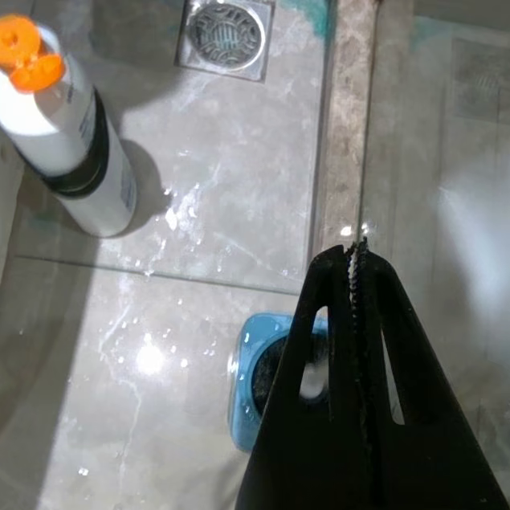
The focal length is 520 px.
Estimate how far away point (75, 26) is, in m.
0.556
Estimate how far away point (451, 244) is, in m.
0.572
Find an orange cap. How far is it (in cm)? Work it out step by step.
Pixel: (11, 38)
Endpoints: (3, 68), (40, 38)
Size in pixels = √((40 − 3)² + (68 − 38)²) = 48 px
Physical size ≈ 2.6 cm
Distance from the camera = focal length × physical size ÷ size in pixels = 520 × 2.6 ÷ 48 = 28.2 cm
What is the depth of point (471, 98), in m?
0.604
